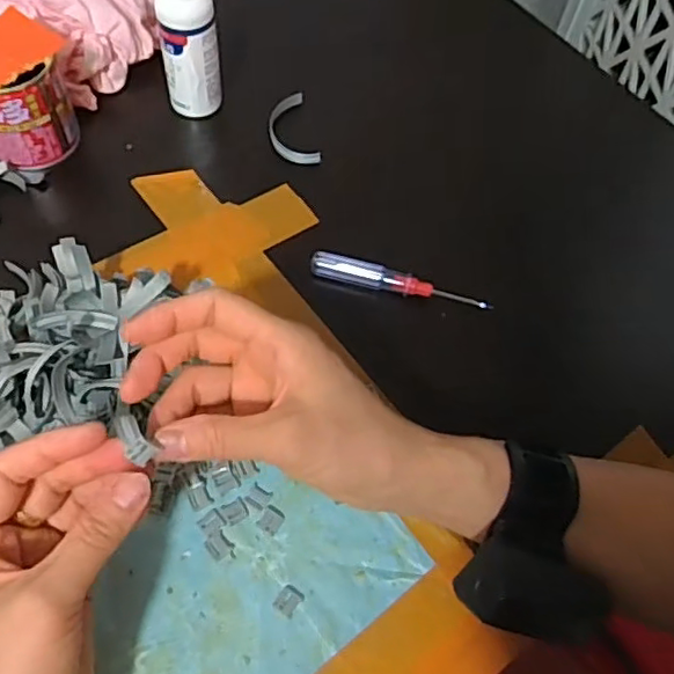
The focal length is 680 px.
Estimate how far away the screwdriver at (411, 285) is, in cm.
45.4
